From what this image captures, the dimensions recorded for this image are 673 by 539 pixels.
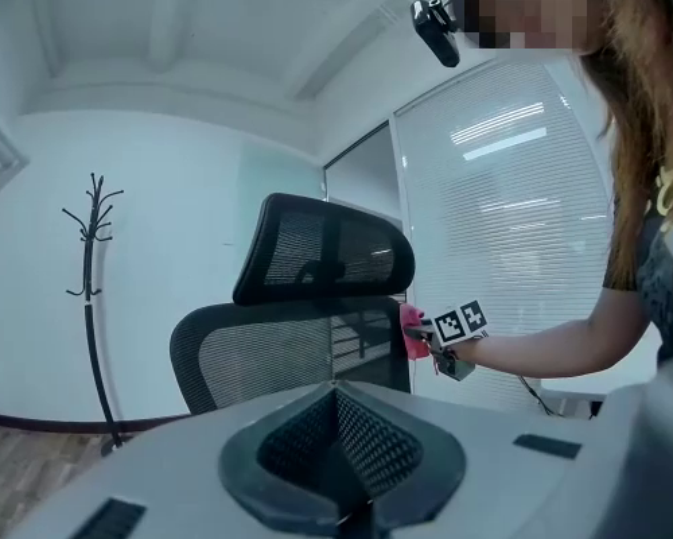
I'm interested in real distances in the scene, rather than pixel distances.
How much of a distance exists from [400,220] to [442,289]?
549 mm

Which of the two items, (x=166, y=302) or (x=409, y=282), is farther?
(x=166, y=302)

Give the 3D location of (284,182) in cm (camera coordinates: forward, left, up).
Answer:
(175.5, 46.9, 80.2)

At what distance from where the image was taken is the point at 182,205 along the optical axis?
124.0 cm

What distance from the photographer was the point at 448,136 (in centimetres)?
104.3

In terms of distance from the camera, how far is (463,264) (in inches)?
39.76

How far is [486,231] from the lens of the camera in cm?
91.7

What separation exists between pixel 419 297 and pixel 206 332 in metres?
1.183

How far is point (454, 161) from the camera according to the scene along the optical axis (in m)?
1.034

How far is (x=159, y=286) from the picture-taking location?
1.116 metres

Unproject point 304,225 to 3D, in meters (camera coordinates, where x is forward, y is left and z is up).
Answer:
(0.316, 0.050, 0.070)

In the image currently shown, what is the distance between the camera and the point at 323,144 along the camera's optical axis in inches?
79.09

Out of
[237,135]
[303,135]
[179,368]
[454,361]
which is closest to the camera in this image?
[179,368]

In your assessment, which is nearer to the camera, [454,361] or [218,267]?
[454,361]

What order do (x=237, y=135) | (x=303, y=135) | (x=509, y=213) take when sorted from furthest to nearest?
(x=303, y=135), (x=237, y=135), (x=509, y=213)

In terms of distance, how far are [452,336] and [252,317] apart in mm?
375

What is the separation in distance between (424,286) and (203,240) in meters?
1.550

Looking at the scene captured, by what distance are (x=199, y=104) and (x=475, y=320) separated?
95.03 inches

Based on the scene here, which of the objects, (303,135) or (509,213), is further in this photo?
(303,135)

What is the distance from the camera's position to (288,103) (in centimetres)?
197.9

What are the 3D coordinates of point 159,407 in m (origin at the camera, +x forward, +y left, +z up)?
(0.982, 1.268, -0.990)

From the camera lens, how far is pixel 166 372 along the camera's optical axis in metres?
1.066

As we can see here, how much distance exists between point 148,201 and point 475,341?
74.01 inches
